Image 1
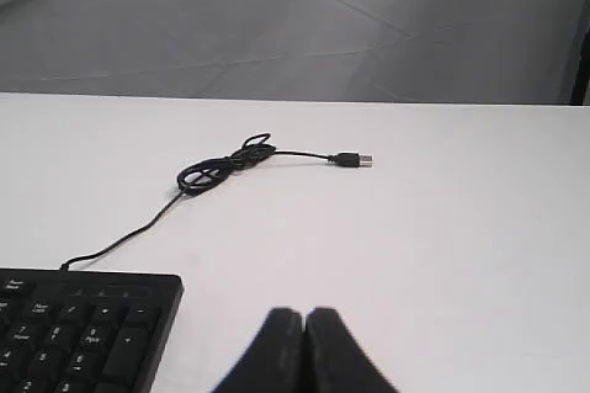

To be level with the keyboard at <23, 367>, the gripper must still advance 16 cm.
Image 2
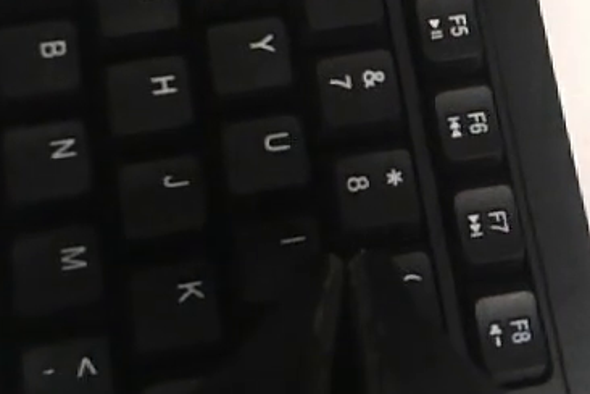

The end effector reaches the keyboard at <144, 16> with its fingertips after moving 4 cm left, 4 cm up and 4 cm forward.
